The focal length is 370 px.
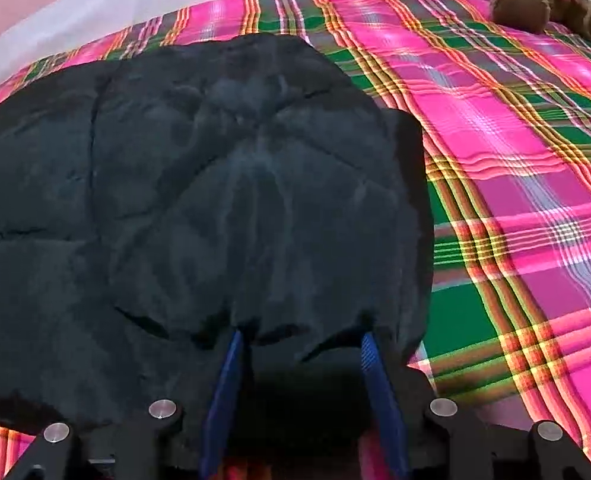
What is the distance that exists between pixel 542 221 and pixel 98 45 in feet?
2.68

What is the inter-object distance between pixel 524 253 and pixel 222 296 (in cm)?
16.6

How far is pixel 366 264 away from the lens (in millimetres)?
124

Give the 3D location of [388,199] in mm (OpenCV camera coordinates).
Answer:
(35, -15, 135)

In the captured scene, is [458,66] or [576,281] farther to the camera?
[458,66]

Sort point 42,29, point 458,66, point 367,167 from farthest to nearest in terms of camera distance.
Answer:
point 42,29
point 458,66
point 367,167

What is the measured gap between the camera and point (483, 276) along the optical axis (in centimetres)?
17.4

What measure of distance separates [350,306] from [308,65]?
0.13 meters

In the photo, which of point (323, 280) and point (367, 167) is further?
point (367, 167)

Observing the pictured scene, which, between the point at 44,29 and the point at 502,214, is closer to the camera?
the point at 502,214

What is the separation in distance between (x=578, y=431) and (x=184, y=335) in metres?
0.17

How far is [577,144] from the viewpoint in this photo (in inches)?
9.45

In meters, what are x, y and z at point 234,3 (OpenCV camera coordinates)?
(-0.125, -0.480, 0.622)

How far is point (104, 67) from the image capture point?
0.659 ft

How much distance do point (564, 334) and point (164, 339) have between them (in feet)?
0.59

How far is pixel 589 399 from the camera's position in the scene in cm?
11.4

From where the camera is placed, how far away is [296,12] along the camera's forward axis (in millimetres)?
554

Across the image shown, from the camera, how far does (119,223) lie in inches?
5.11

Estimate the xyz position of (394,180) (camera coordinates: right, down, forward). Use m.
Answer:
(0.040, -0.024, 0.143)

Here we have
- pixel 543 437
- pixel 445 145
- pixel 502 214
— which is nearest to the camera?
pixel 543 437

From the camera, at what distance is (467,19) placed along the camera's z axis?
490 mm

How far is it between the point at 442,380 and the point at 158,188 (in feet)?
0.46

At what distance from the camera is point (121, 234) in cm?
12.8
